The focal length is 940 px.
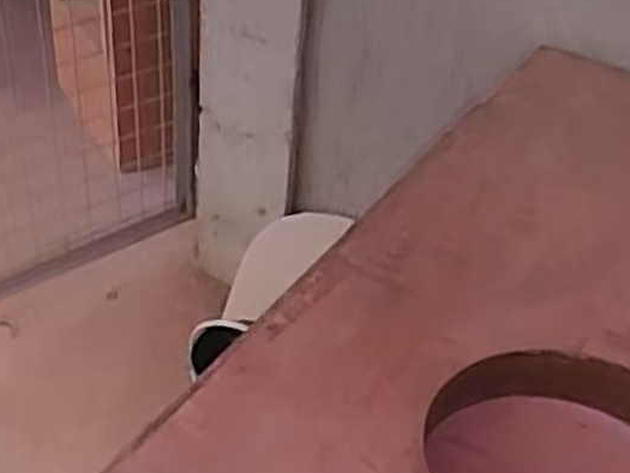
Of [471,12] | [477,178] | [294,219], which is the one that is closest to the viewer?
[477,178]

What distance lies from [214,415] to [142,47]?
99.4 cm

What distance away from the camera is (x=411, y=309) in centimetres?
83.6

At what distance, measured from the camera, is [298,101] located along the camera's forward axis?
149.9 centimetres

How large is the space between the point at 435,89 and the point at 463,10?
4.99 inches

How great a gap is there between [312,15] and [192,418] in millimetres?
815

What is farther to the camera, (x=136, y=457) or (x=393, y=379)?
(x=393, y=379)

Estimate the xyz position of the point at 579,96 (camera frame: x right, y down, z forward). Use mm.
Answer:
(307, -162, 1110)

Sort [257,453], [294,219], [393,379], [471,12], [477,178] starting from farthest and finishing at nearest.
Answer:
[294,219] > [471,12] > [477,178] > [393,379] > [257,453]

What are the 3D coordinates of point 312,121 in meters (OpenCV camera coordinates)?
(-0.004, -0.180, 1.502)

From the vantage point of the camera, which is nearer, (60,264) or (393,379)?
(393,379)

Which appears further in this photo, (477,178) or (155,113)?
(155,113)

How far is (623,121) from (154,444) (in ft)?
2.19

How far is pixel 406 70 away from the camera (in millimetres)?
1457

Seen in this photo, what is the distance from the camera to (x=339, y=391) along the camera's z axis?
747 millimetres

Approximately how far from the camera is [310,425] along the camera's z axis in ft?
2.34

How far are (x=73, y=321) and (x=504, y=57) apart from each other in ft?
3.00

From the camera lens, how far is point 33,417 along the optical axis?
5.672 ft

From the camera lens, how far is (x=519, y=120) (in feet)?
3.47

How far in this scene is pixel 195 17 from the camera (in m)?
1.66

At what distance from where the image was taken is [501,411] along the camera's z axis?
2.411 feet

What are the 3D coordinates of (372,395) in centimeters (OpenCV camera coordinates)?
(4.6, 12.7, 74.6)

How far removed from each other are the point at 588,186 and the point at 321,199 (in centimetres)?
68.2
